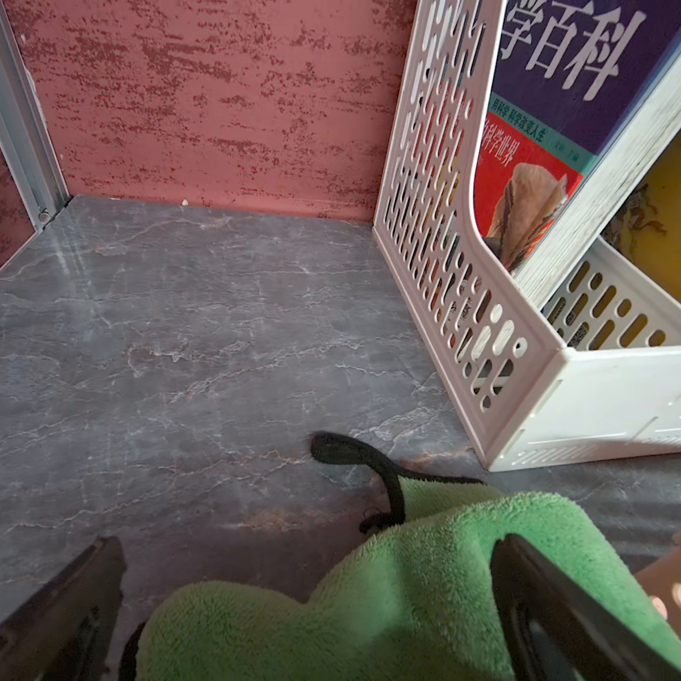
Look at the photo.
Which one, up or down in the camera frame, makes the tool point straight at the fluffy green cloth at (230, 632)?
Options: up | down
down
Guess how far the fluffy green cloth is from the lens.
Options: 19.4 cm | 12.7 cm
12.7 cm
To get my fingers lined up with the fluffy green cloth, which way and how far do I move sideways?
Options: 2.6 cm to the right | 2.6 cm to the left
2.6 cm to the left
